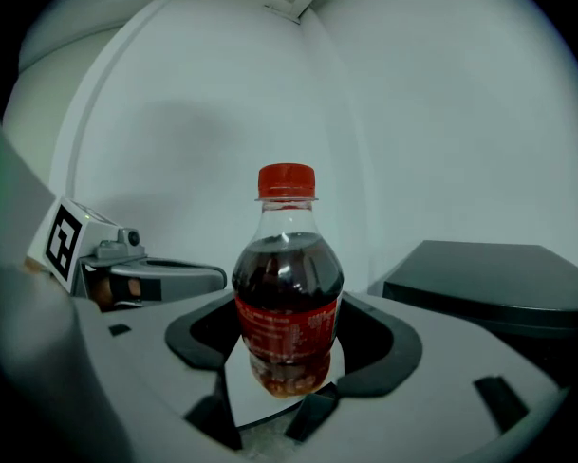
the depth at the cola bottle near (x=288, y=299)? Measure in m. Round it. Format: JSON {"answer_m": 0.04}
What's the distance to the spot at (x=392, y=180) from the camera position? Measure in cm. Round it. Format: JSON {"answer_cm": 41}
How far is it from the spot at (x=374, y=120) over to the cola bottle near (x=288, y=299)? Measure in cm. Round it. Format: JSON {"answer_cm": 65}
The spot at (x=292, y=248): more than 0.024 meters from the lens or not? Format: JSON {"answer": true}
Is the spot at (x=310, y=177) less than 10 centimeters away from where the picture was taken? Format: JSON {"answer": true}
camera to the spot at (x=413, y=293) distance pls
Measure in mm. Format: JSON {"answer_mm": 134}
